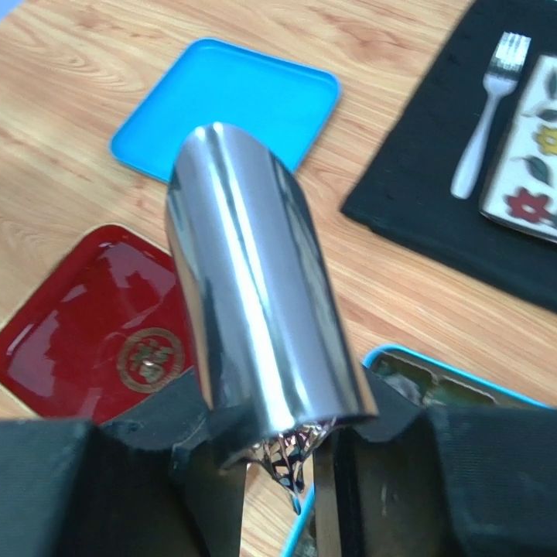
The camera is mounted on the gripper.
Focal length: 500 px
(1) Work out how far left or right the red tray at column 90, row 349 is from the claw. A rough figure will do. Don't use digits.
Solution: left sixteen centimetres
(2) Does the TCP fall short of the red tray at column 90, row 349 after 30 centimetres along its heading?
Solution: no
